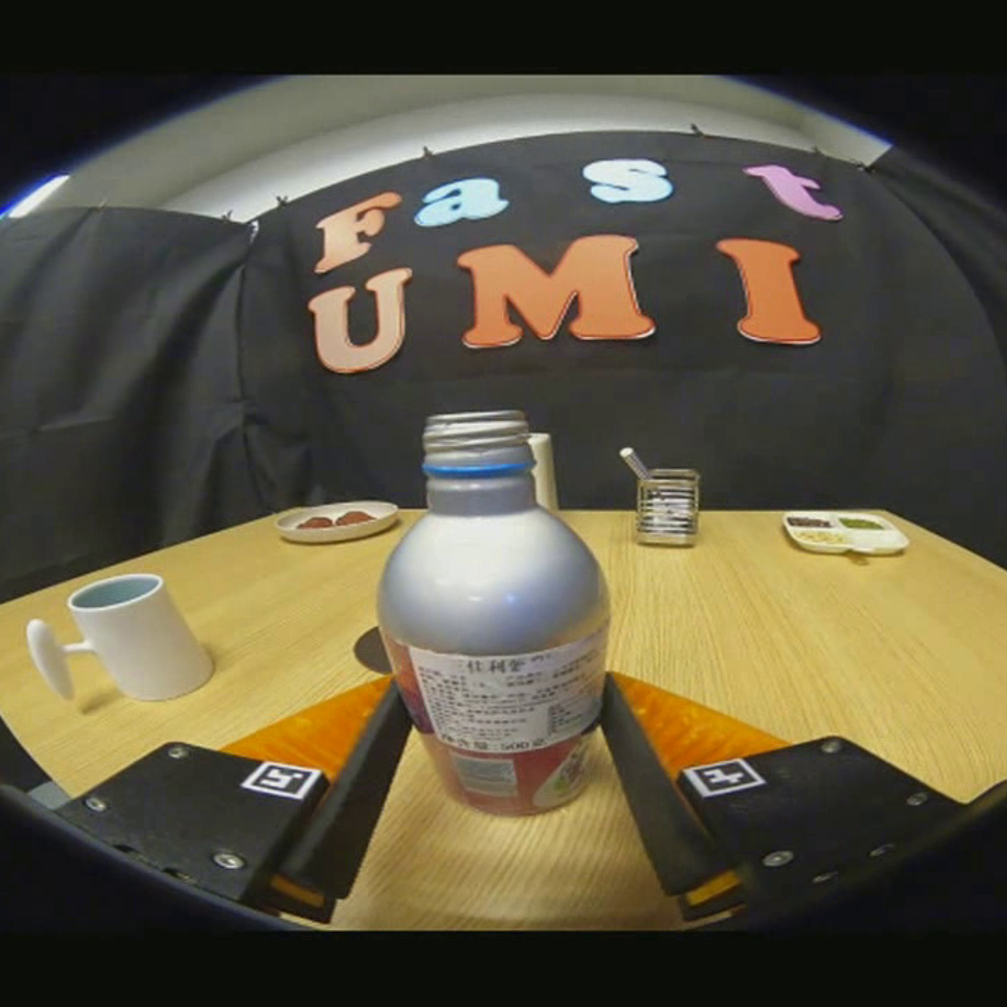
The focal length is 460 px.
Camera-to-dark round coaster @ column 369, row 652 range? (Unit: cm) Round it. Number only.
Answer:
33
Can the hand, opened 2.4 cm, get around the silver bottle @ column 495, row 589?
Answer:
no
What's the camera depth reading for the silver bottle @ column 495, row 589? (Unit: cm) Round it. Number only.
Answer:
10
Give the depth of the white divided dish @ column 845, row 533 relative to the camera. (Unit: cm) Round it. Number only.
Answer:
45
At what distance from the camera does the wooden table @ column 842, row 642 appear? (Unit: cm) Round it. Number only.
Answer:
25
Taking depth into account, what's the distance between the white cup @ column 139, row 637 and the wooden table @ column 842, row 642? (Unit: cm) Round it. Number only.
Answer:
48
